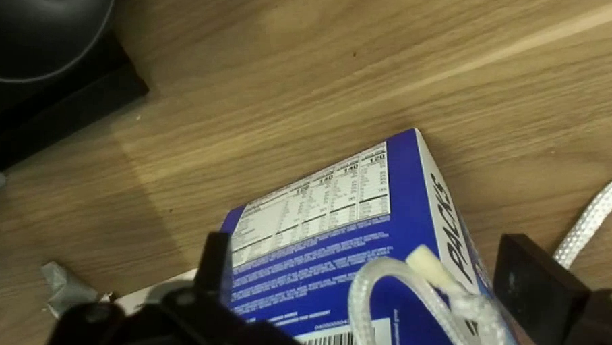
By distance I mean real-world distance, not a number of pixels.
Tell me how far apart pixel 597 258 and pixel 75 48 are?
0.41 metres

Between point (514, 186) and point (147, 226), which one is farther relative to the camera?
point (147, 226)

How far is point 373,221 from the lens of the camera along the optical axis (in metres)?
0.28

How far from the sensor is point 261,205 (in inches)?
14.92

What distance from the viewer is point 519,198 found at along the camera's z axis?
38.3 cm

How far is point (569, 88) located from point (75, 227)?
40.7 centimetres

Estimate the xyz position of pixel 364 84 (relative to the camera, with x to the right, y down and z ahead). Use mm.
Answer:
(41, -62, 354)

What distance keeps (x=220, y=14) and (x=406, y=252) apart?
207 mm

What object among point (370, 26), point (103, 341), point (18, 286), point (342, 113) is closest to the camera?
point (103, 341)

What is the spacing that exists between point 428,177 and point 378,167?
0.04 meters

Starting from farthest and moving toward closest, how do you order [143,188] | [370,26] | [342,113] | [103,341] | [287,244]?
[143,188] → [342,113] → [370,26] → [287,244] → [103,341]

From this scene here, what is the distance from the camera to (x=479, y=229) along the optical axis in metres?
0.40

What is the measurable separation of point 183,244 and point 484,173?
0.25 meters

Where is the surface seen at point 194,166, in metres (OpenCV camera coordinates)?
(-0.090, -0.005, 0.394)

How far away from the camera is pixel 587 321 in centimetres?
10.3

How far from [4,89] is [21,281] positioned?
20.7cm

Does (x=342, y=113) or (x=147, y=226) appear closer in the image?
(x=342, y=113)

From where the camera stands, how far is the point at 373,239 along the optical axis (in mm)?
261

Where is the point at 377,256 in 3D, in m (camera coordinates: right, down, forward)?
(0.035, 0.041, 0.246)

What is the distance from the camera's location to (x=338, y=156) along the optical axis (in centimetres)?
38.1

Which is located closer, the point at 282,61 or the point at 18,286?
the point at 282,61

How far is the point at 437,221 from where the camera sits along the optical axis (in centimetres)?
25.8

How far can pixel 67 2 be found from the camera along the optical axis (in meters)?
0.34
